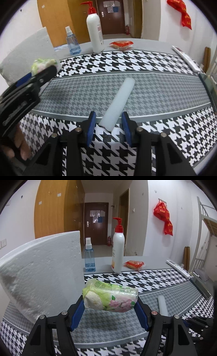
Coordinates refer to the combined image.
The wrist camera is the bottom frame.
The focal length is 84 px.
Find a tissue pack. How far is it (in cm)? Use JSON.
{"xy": [110, 296], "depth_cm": 10.2}
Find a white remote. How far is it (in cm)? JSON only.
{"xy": [179, 269], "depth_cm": 34.1}
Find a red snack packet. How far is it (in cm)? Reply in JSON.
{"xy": [134, 264], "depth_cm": 34.2}
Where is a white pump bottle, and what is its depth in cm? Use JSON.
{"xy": [118, 250], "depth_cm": 26.7}
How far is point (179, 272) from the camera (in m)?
0.336
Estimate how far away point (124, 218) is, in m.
2.204
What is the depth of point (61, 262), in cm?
11.2
